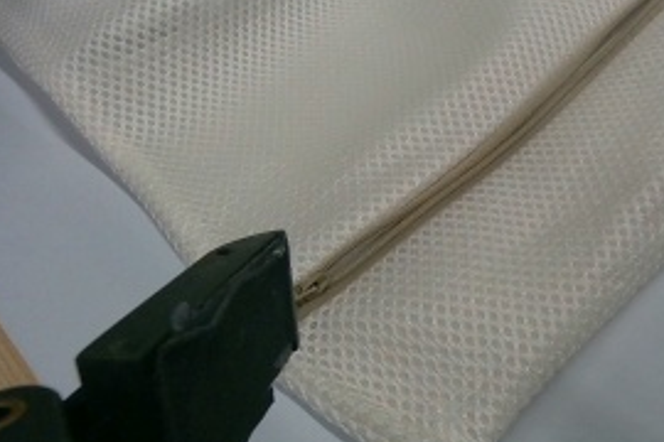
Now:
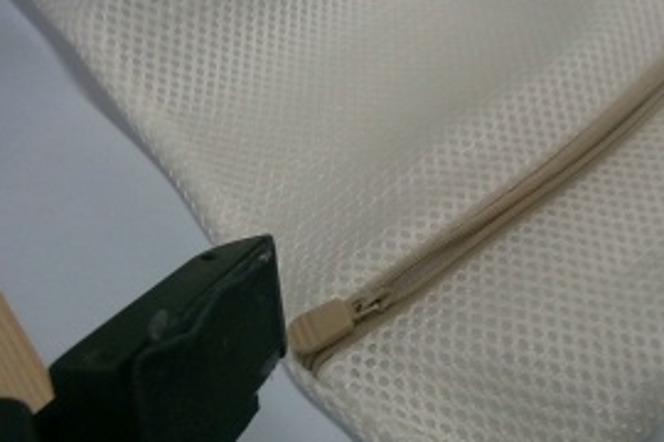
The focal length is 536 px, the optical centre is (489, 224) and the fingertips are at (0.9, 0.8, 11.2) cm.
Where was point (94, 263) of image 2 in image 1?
[75, 282]
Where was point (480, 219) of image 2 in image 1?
[407, 210]
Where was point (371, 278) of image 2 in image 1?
[311, 266]
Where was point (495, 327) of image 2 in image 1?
[417, 297]
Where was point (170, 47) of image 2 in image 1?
[135, 89]
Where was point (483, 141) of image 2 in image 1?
[408, 143]
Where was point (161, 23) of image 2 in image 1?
[125, 68]
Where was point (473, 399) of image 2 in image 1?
[400, 359]
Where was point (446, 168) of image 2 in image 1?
[377, 169]
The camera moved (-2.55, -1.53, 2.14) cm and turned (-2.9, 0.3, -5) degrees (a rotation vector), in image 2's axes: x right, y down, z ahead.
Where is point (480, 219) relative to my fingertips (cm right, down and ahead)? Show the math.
Same point in image 1: (407, 210)
Lens distortion: small
With the camera's turn undone = (407, 210) rotated by (2.9, -0.3, 5) degrees = (407, 176)
Parallax in x = 407 - 480 = -73 px
Pixels from centre = 407 - 489 = -82 px
Depth = (focal length * move right - pixels from centre * move ahead) / parallax = (536 * (-2.55) - (-82) * 2.14) / (-73) = (-1366.8 - (-175.48)) / (-73) = -1191.32 / (-73) = 16.3 cm
Right of the camera = (x - centre x) * depth / focal length = (480 - 489) * 16.3 / 536 = -0.3 cm
Down from the camera = (y - centre y) * depth / focal length = (219 - 224) * 16.3 / 536 = -0.2 cm
Offset = (right, down, depth) - fingertips = (-0.3, -0.2, 16.3) - (0.9, 0.8, 11.2) = (-1.2, -1.0, 5.1) cm
Between the fingers? no
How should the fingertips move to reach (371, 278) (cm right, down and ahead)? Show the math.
Same point in image 1: (311, 266)
Lens distortion: small
With the camera's turn undone = (311, 266) rotated by (2.9, -0.3, 5) degrees = (306, 223)
Parallax in x = 306 - 371 = -65 px
Pixels from centre = 306 - 489 = -183 px
Depth = (focal length * move right - pixels from centre * move ahead) / parallax = (536 * (-2.55) - (-183) * 2.14) / (-65) = (-1366.8 - (-391.62)) / (-65) = -975.18 / (-65) = 15.0 cm
Right of the camera = (x - centre x) * depth / focal length = (371 - 489) * 15.0 / 536 = -3.3 cm
Down from the camera = (y - centre y) * depth / focal length = (278 - 224) * 15.0 / 536 = 1.5 cm
Offset = (right, down, depth) - fingertips = (-3.3, 1.5, 15.0) - (0.9, 0.8, 11.2) = (-4.2, 0.7, 3.8) cm
Between the fingers? no
